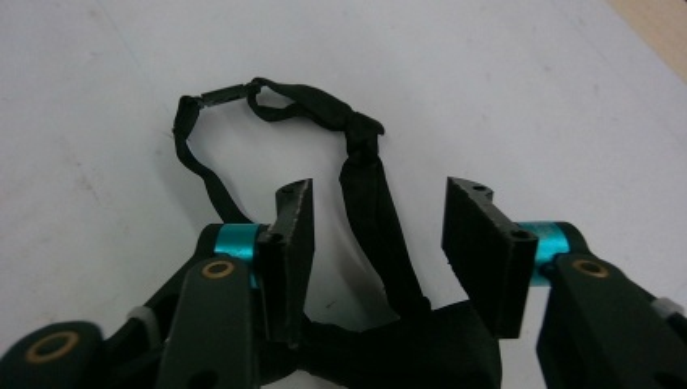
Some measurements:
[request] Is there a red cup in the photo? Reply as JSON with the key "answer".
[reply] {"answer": "no"}
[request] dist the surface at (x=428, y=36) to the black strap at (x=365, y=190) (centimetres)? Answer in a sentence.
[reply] From the surface at (x=428, y=36) to the black strap at (x=365, y=190) it is 8.4 cm.
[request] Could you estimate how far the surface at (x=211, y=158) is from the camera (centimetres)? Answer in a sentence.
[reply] The surface at (x=211, y=158) appears at a camera distance of 13.8 cm.
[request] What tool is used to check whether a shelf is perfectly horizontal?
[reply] A spirit level
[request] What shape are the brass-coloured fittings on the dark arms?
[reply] Round, like rings
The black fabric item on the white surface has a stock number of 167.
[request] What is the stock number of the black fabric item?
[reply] Its stock number is 167.
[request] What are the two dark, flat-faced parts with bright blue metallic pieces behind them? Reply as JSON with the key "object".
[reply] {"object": "gripper jaws"}
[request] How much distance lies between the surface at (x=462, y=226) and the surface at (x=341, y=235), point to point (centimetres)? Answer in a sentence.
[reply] Measured point to point, the surface at (x=462, y=226) and the surface at (x=341, y=235) are 5.5 cm apart.
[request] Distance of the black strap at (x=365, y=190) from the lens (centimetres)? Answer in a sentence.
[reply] From where the picture was taken, the black strap at (x=365, y=190) is about 12.6 cm away.
